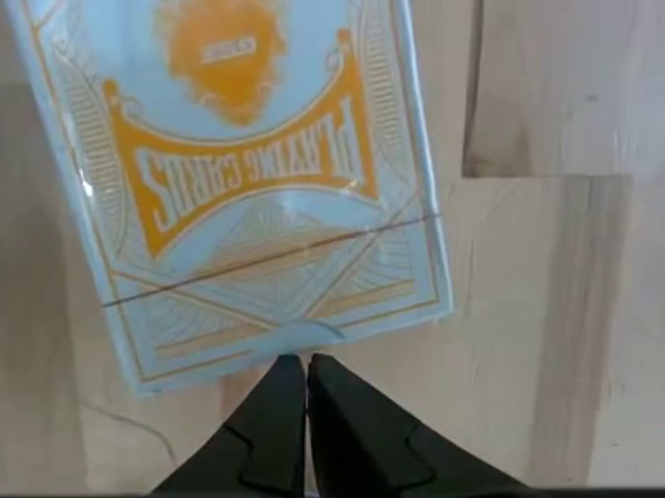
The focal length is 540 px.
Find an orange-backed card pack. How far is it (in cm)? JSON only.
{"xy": [232, 106], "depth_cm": 9.6}
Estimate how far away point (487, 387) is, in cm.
14.9
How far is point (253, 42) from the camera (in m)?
0.10
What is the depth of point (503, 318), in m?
0.14
